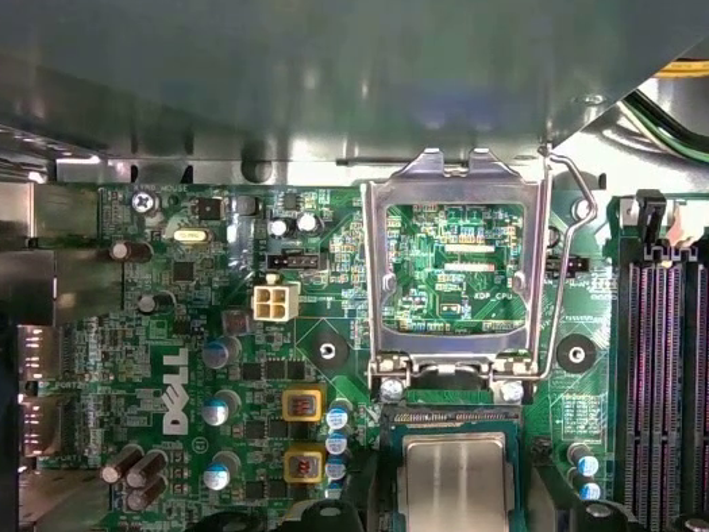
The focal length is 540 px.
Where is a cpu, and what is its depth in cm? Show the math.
Position in the image: (453, 486)
Endpoints: (398, 490), (513, 486)
Size in pixels = √((513 − 398)² + (490 − 486)²) = 115 px
True size ≈ 3.3 cm
Distance = focal length × true size ÷ size in pixels = 540 × 3.3 ÷ 115 = 15.5 cm
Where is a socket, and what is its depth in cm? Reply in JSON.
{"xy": [450, 417], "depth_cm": 15.8}
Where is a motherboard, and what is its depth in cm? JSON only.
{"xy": [193, 334], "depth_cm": 16.2}
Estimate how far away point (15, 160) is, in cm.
15.6
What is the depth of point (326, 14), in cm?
6.2
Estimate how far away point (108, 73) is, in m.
0.08
